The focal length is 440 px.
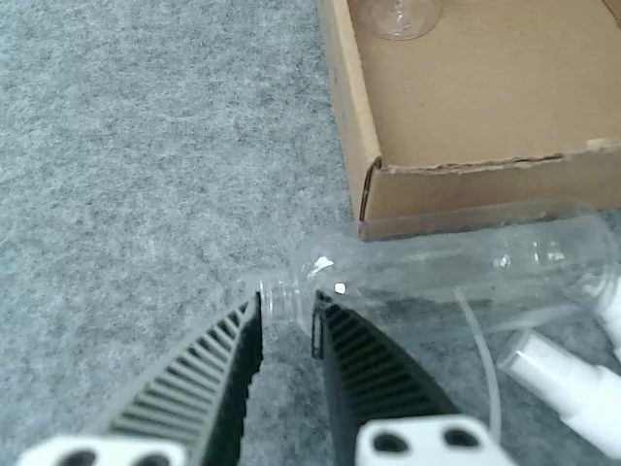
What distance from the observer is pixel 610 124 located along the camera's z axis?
8.00 inches

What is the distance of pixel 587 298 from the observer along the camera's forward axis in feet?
0.486

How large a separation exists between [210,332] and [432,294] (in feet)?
0.238

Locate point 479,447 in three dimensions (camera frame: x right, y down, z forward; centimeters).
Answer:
(2.8, 3.4, 7.2)

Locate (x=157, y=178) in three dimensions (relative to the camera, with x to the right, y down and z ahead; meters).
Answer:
(-0.067, -0.028, 0.197)

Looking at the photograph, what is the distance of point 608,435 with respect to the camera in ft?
0.439

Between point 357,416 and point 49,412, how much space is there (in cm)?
13.7

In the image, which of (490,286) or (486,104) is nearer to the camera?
(490,286)

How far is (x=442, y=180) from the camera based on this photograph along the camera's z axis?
0.454 ft

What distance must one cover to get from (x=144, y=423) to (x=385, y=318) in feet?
0.270

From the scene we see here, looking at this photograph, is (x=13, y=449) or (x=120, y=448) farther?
(x=13, y=449)

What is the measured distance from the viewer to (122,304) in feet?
0.577

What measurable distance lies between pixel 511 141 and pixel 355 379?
154mm

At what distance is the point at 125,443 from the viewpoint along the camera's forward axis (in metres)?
0.069

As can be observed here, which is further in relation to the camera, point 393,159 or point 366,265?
point 393,159

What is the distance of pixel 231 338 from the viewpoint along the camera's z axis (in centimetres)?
10.9

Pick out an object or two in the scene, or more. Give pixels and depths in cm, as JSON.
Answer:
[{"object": "box", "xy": [466, 189], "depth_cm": 14.7}]

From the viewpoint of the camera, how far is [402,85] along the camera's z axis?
21.5 centimetres
